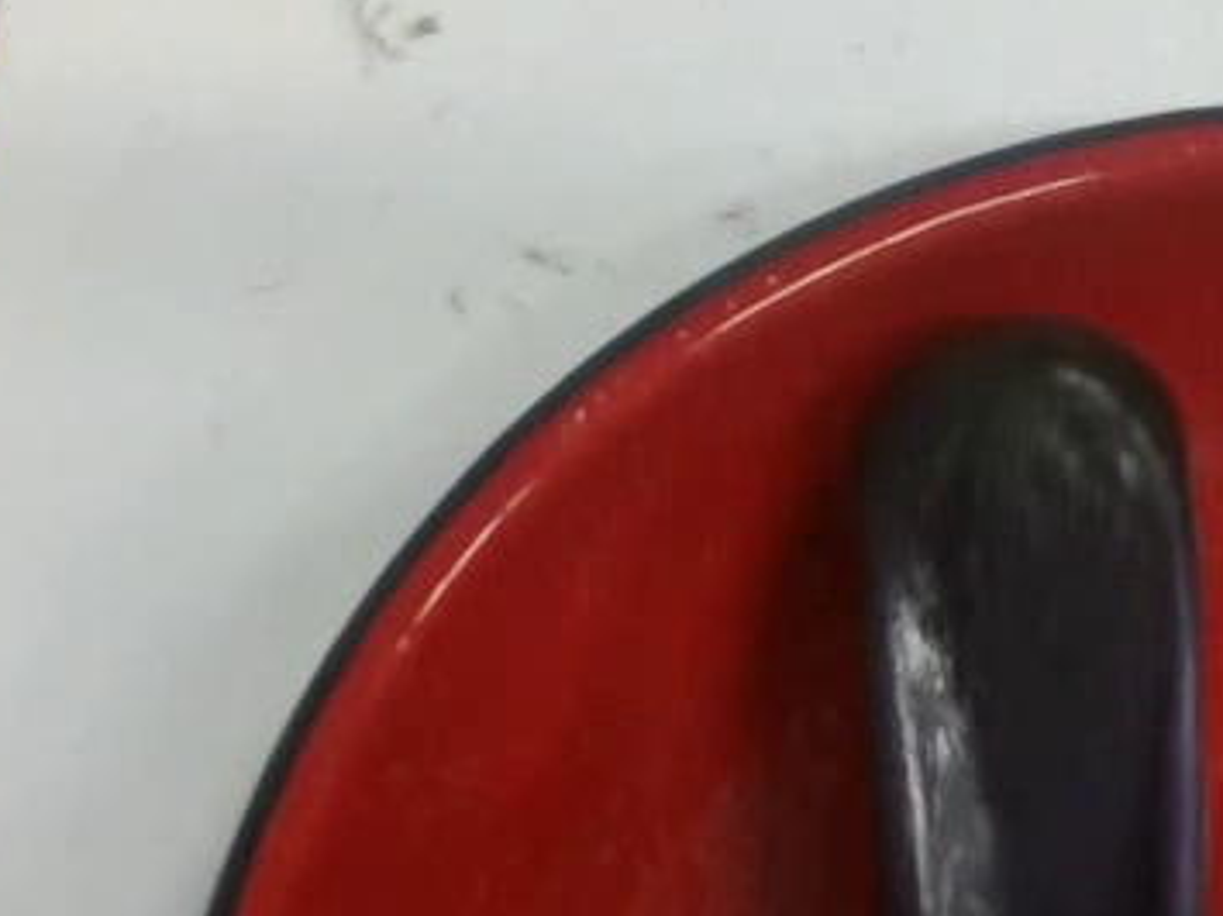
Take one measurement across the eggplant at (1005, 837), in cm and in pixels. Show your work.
Physical span ≈ 3.5 cm
Edge pixels: (884, 845), (1204, 824)
Span in pixels = √((1204 - 884)² + (845 - 824)²) = 321 px
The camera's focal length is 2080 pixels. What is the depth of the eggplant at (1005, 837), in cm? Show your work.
Distance from the camera = focal length · physical span / span in pixels = 2080 · 3.5 / 321 = 22.7 cm
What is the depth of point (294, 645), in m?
0.266
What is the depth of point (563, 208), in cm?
28.1
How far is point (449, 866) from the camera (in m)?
0.250
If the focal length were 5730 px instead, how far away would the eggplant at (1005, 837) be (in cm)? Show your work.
Distance from the camera = focal length · physical span / span in pixels = 5730 · 3.5 / 321 = 62.5 cm
